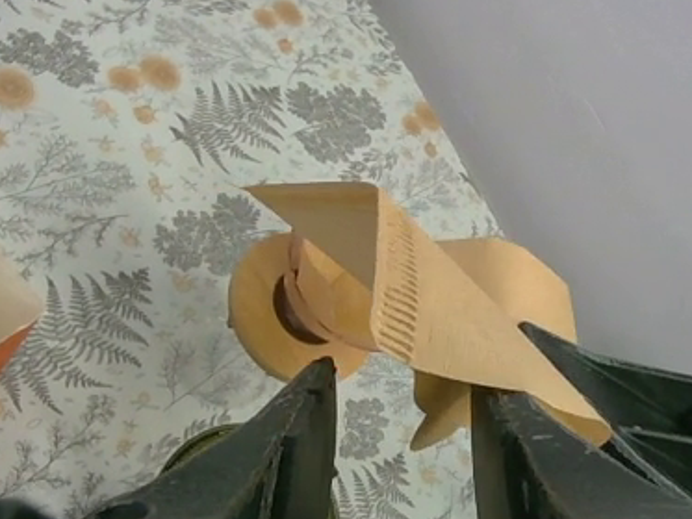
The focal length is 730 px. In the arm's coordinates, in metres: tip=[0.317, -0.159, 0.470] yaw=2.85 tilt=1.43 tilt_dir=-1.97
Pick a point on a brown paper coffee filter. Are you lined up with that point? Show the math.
Brown paper coffee filter: at (438, 321)
Spot straight below the gripper: (400, 374)
Offset right in the image ~ -0.002 m
Offset up in the image ~ 0.004 m
Image right, in the arm's axes = (cos(yaw), sin(yaw)) = (cos(2.85), sin(2.85)) = (-0.958, 0.287)
Image up, in the arm's axes = (-sin(yaw), cos(yaw)) = (-0.287, -0.958)
Move = offset right * image right + offset up * image up = -0.002 * (-0.958, 0.287) + 0.004 * (-0.287, -0.958) = (0.001, -0.004) m
Goal = tip + move = (0.317, -0.159) + (0.001, -0.004) = (0.318, -0.163) m
Distance to move = sqrt(0.001**2 + (-0.004)**2) = 0.004 m
Lined up (within 0.02 m)? 0.004 < 0.02, so yes
